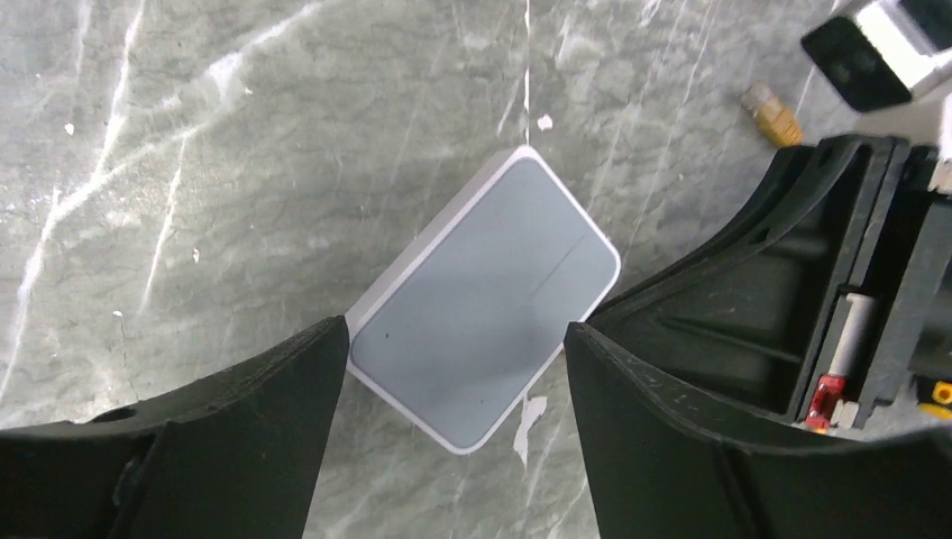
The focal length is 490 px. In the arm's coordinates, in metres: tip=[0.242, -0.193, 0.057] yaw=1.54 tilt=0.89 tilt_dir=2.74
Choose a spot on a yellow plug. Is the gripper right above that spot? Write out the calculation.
Yellow plug: pixel (775, 118)
Where the gripper would land: (430, 317)
Error right in the image ≈ 0.193 m
Error up in the image ≈ 0.092 m
Image right, in the arm's axes = (cos(yaw), sin(yaw)) = (cos(1.54), sin(1.54)) = (0.031, 1.000)
Image up, in the arm's axes = (-sin(yaw), cos(yaw)) = (-1.000, 0.031)
Move = error right * image right + error up * image up = 0.193 * (0.031, 1.000) + 0.092 * (-1.000, 0.031) = (-0.086, 0.196) m
Target = tip + move = (0.242, -0.193) + (-0.086, 0.196) = (0.156, 0.003) m
Distance to move = sqrt((-0.086)^2 + 0.196^2) = 0.214 m
Lined up (within 0.02 m)? 0.214 >= 0.02, so no
